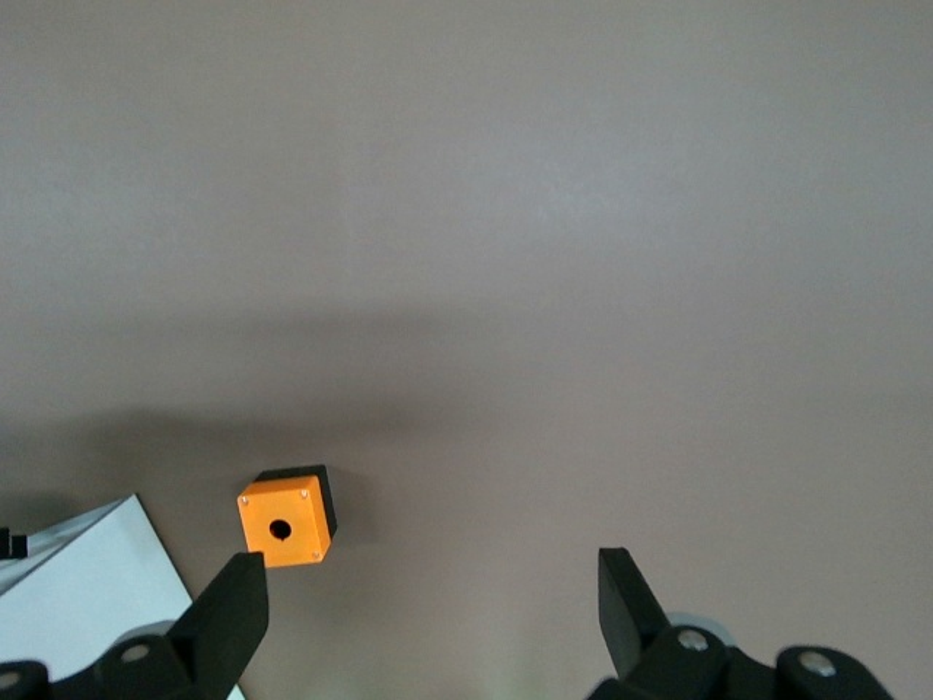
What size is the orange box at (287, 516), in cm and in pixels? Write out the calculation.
Real size ≈ 9.4 cm
Edge pixels: (279, 470), (296, 563)
Size in pixels = √((296 - 279)² + (563 - 470)²) = 95 px
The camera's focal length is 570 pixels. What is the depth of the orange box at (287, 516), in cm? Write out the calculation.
Distance from the camera = focal length · real size / size in pixels = 570 · 9.4 / 95 = 56.4 cm
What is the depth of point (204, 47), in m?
0.52
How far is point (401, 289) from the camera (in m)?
0.56
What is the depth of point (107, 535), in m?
0.54
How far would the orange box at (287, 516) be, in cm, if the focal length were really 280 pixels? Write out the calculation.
Distance from the camera = focal length · real size / size in pixels = 280 · 9.4 / 95 = 27.7 cm
